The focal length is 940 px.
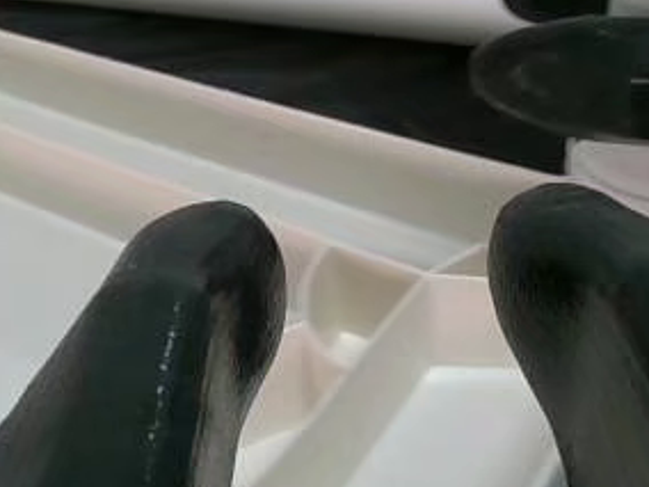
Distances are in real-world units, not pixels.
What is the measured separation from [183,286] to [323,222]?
22.4 centimetres

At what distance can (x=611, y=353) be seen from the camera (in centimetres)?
7.3

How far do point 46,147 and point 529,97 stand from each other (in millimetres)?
183

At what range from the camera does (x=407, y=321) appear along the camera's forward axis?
0.760ft

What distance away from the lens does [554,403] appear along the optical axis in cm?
8.7

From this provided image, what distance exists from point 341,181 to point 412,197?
27mm

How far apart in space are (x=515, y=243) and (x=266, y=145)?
8.81 inches

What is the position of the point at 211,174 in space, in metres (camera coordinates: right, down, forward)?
(-0.040, -0.025, 0.328)

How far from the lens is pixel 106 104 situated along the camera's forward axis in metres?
0.35

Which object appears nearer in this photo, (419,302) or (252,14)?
(419,302)

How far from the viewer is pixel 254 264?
0.288 ft

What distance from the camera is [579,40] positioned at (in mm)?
188

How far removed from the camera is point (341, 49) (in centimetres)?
40.2

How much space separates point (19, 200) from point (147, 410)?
289 mm

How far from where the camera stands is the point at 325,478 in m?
0.21

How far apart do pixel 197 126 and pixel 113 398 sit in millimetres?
273

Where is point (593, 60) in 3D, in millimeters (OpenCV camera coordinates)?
(54, -37, 187)

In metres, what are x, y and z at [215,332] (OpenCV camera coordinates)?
(-0.009, 0.007, 0.074)

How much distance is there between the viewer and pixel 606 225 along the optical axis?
8.3 cm
